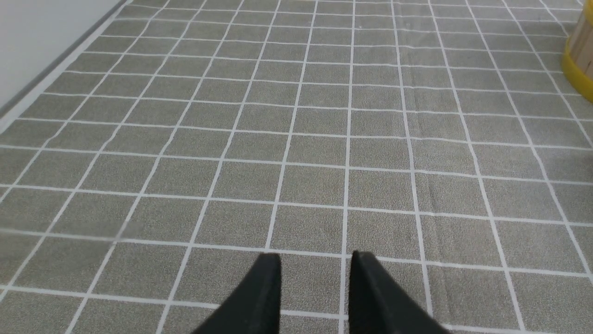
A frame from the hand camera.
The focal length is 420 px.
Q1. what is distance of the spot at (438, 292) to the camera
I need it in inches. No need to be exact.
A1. 9 in

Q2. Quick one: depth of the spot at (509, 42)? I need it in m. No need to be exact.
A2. 0.44 m

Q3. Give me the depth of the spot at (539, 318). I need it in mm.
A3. 215 mm

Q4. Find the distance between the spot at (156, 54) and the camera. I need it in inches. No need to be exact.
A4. 16 in

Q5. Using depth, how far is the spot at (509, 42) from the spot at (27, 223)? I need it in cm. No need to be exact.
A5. 46 cm

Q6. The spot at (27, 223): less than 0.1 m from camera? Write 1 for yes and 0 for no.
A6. 0

